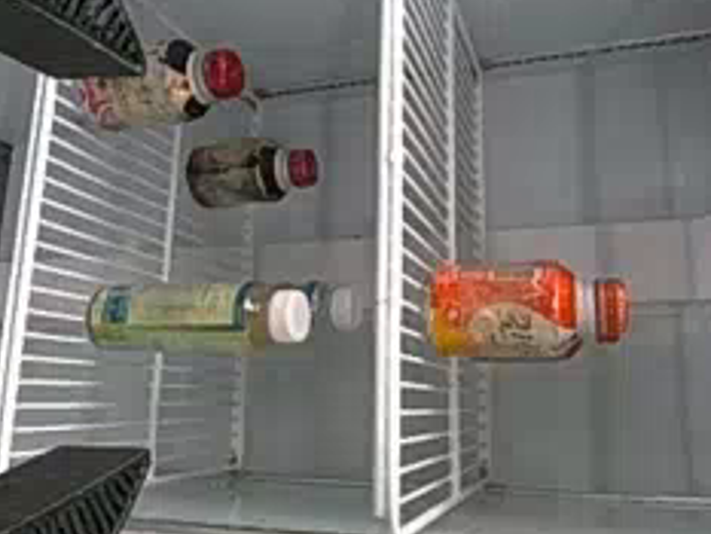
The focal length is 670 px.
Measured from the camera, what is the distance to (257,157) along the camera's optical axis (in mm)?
649

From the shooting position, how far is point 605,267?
2.239 ft

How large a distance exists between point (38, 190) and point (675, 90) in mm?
633

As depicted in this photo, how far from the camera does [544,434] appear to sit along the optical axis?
0.695 m

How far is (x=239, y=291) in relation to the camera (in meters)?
0.540

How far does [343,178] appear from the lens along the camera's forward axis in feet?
2.664

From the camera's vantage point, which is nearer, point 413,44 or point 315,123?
point 413,44

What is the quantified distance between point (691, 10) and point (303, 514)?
0.590 meters

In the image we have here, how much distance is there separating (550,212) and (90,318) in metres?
0.483

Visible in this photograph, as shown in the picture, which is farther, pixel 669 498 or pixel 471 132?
pixel 471 132

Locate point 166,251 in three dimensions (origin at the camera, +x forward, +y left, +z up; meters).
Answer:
(0.659, 0.185, 0.015)

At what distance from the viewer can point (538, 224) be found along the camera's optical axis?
733mm

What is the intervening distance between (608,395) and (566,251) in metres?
0.156

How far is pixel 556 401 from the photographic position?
0.698m

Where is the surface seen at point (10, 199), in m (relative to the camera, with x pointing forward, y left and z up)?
(1.033, 0.527, 0.103)

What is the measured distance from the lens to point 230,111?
0.810 meters

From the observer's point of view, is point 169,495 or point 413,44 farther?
point 169,495

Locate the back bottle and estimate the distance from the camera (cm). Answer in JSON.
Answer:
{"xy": [340, 306], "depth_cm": 62.6}
